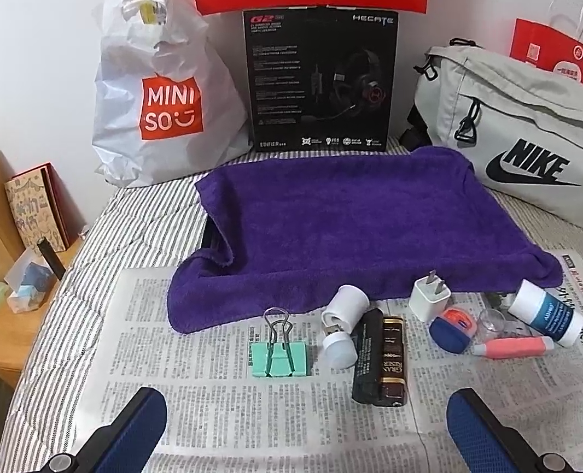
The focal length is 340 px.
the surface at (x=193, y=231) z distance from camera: 389 millimeters.
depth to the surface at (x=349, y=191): 423 millimeters.
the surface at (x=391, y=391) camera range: 211 millimeters.
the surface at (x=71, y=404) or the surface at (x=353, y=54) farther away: The surface at (x=353, y=54).
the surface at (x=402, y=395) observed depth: 208 millimeters.
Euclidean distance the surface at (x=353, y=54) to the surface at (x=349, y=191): 204 millimeters.
